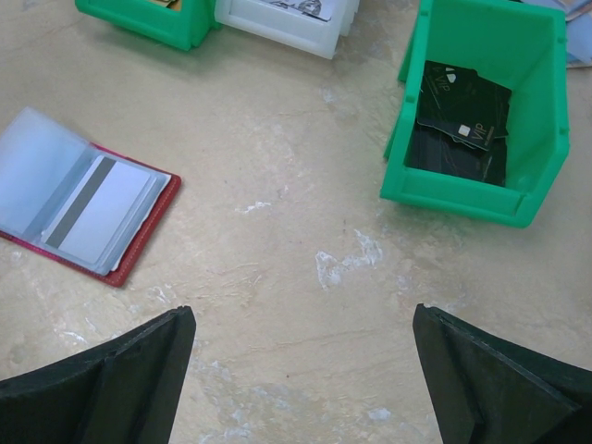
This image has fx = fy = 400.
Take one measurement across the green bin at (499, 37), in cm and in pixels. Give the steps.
Physical size ≈ 12.0 cm
Edges: (405, 94), (567, 123)
Apparent size = √((567 - 405)² + (123 - 94)²) = 165 px
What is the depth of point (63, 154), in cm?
32.9
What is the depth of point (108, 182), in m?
0.33
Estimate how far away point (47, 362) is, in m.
0.29
